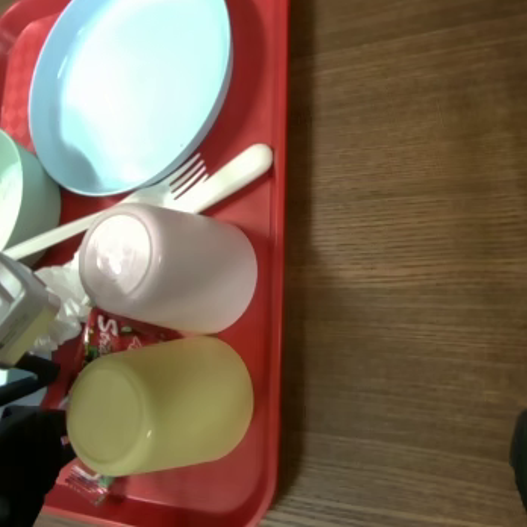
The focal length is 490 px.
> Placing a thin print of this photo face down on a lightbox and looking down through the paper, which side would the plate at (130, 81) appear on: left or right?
Right.
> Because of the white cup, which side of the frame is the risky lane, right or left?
Left.
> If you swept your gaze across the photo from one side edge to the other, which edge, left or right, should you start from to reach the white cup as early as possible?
Left.
